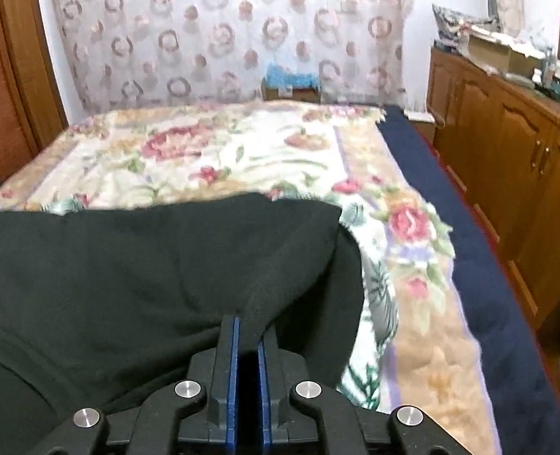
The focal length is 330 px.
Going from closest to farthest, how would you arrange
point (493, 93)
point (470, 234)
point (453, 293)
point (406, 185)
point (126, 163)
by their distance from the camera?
1. point (453, 293)
2. point (470, 234)
3. point (406, 185)
4. point (126, 163)
5. point (493, 93)

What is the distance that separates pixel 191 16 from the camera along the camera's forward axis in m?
1.562

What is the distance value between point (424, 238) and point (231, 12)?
1.638 metres

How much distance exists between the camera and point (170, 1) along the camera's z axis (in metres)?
1.494

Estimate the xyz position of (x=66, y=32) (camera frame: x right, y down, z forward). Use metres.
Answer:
(-1.325, -1.287, 1.526)

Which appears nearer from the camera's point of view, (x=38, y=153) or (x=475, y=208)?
(x=38, y=153)

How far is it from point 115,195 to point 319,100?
121.5 centimetres

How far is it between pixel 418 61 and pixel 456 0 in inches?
20.50

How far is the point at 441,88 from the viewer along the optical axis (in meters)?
1.640

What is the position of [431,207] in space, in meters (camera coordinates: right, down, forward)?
(0.356, -0.050, 0.719)

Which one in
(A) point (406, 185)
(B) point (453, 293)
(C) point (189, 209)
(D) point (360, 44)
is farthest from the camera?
(D) point (360, 44)

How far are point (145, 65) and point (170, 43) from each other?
213 mm

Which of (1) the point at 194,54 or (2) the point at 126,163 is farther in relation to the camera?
(1) the point at 194,54

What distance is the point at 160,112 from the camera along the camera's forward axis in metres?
1.274

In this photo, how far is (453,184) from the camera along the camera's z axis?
2.685 feet

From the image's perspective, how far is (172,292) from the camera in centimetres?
18.6

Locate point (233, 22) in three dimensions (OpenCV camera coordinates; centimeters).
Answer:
(-23.5, -116.3, 159.8)

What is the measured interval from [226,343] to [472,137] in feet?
5.436

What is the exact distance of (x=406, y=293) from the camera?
517 millimetres

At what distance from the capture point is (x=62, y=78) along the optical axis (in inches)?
68.40

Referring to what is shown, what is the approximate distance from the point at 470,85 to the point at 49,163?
1836 mm

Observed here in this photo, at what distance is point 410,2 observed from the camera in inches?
57.83

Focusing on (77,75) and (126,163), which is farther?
(77,75)
